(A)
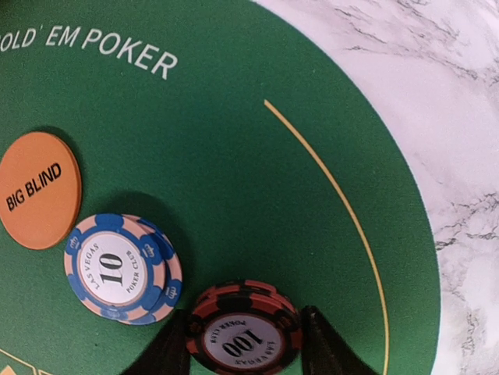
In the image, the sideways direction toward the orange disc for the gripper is left.
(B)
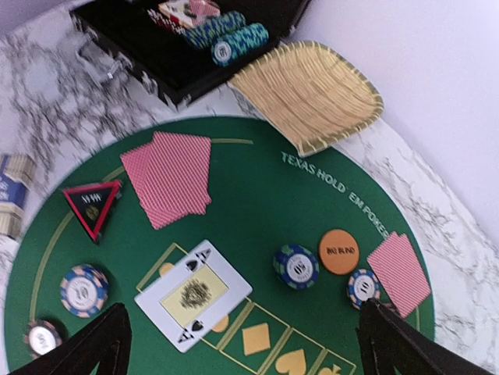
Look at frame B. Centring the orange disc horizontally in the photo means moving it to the left.
